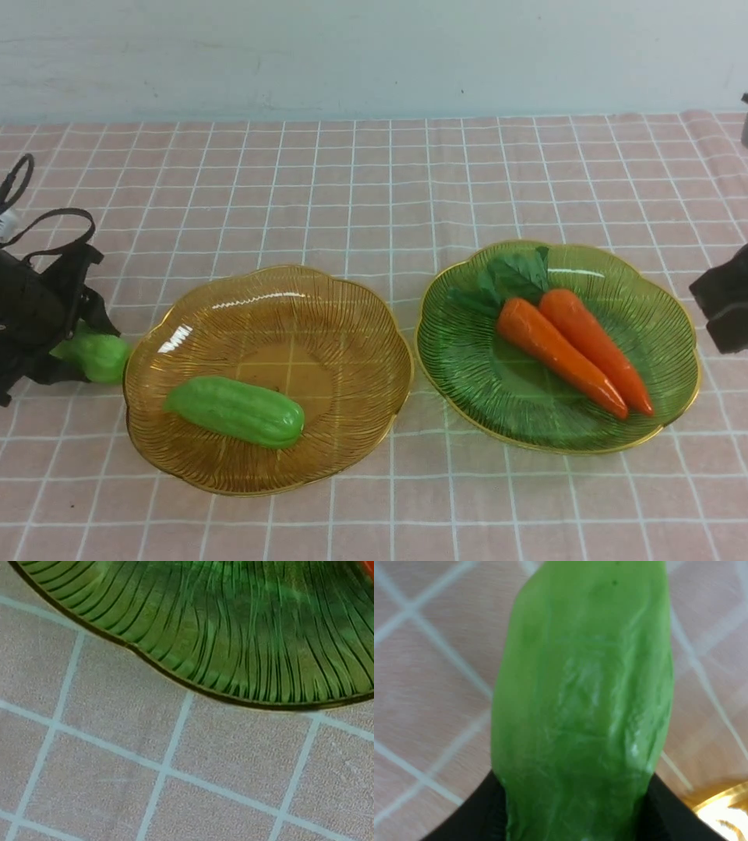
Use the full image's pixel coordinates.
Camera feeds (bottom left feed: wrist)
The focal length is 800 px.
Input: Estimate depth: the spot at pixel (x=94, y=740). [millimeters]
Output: That's 319 mm.
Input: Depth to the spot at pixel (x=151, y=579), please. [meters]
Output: Approximately 0.294 m.
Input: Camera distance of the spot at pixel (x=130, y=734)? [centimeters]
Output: Roughly 31.5 cm from the viewpoint.
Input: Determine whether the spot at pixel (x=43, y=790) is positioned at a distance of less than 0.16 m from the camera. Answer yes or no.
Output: No
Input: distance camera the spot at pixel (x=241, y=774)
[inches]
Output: It's about 12.1 in away.
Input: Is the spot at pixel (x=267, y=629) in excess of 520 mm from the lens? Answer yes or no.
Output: No
